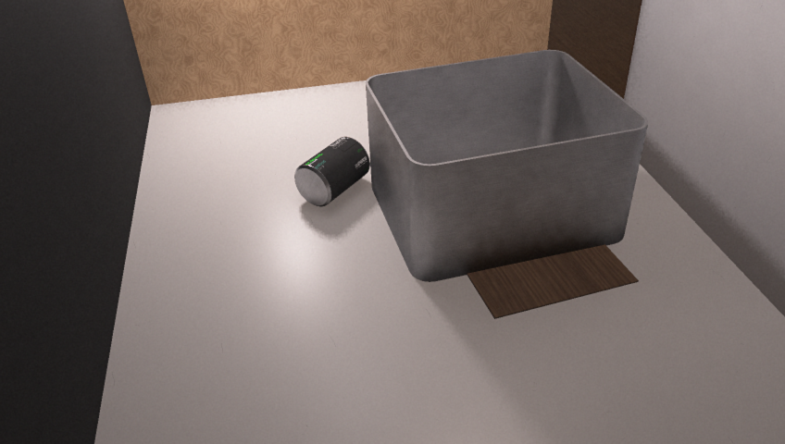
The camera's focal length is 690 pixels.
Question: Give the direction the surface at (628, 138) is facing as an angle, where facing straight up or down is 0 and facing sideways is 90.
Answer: ~90 degrees

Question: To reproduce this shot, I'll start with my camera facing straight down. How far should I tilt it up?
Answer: ~53 degrees

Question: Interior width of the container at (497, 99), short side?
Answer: ~27cm

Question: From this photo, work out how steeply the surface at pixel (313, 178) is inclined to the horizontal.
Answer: ~89 degrees

